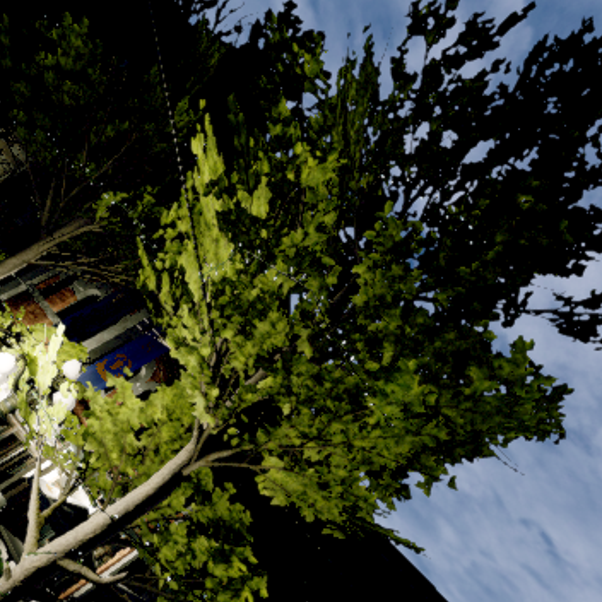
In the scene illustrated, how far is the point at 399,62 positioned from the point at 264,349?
445 cm

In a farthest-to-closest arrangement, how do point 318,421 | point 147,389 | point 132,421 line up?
point 147,389 → point 132,421 → point 318,421

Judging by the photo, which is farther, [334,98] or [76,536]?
[334,98]

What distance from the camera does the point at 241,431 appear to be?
17821 millimetres

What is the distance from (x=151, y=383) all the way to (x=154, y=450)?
24.7 feet

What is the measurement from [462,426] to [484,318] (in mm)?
987

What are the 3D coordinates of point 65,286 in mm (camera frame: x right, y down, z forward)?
(-5842, -326, 13124)

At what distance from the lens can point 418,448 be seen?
477 centimetres

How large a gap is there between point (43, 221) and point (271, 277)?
19.8ft

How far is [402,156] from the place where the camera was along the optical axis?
22.8ft

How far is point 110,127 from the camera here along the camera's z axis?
8.85m

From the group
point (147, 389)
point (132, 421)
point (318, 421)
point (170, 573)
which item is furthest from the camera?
point (147, 389)

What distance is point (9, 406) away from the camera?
594 cm

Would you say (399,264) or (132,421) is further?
(132,421)

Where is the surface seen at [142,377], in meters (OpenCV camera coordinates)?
(-3.94, 1.92, 13.08)

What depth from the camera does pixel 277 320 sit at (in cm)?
474

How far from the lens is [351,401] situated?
4.71m

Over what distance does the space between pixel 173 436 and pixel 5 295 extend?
839 centimetres

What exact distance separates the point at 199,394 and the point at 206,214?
2212 millimetres

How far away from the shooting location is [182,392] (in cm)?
686

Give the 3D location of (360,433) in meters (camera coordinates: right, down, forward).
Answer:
(0.51, 1.19, 4.81)

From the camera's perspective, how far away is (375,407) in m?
4.70

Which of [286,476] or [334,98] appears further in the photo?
[334,98]
